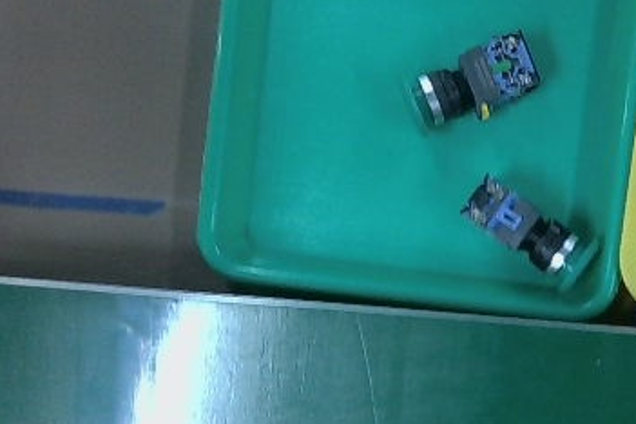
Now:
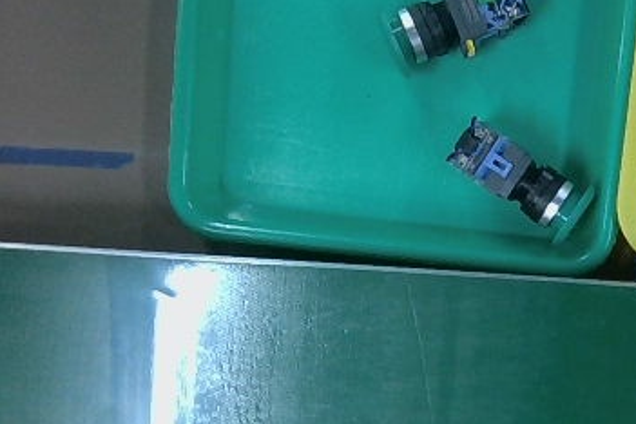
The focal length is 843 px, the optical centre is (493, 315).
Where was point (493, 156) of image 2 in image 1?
[504, 210]
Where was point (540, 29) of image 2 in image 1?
[550, 97]
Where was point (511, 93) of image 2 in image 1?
[522, 152]
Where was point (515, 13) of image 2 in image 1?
[527, 82]
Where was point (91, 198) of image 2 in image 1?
[124, 242]
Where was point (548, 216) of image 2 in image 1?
[554, 266]
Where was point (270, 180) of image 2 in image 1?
[294, 228]
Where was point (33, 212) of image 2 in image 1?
[68, 255]
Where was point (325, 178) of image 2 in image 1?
[345, 227]
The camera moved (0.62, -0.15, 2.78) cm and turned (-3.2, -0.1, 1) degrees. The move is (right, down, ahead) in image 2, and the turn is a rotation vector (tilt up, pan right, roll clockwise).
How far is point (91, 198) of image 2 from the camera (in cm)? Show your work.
Match in image 1: (124, 242)
Lens distortion: small
With the camera's turn undone = (124, 242) rotated by (3.2, 0.1, -1) degrees = (122, 201)
Disparity in x = 122 - 91 = 31 px
Pixels from centre = 122 - 493 = -371 px
Depth = (focal length * move right - pixels from centre * move ahead) / disparity = (843 * 0.62 - (-371) * 2.78) / 31 = (522.66 - (-1031.38)) / 31 = 1554.04 / 31 = 50.1 cm
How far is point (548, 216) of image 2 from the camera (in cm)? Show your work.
Match in image 1: (554, 266)
Lens distortion: small
With the camera's turn undone = (554, 266) rotated by (3.2, 0.1, -1) degrees = (554, 217)
Disparity in x = 554 - 548 = 6 px, too small to triangulate
Estimated depth ~ 46.2 cm
